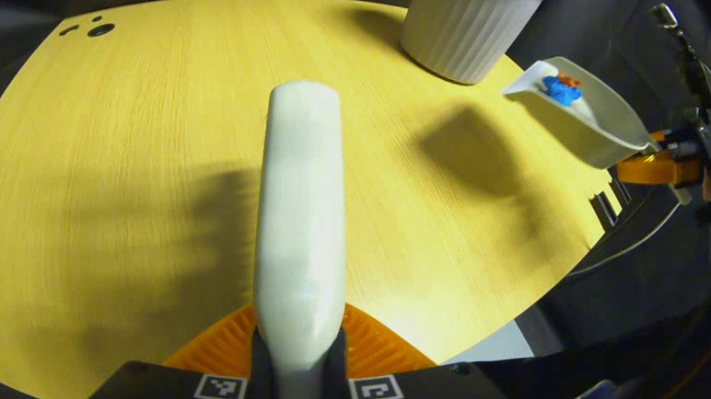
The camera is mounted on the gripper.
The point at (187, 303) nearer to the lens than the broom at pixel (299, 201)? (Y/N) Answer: N
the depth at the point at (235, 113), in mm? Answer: approx. 274 millimetres
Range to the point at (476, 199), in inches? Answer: approx. 12.4 inches
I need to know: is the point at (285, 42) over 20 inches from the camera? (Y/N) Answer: N
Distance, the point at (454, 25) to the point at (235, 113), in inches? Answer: approx. 13.1 inches
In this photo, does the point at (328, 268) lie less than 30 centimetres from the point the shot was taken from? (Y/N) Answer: Y
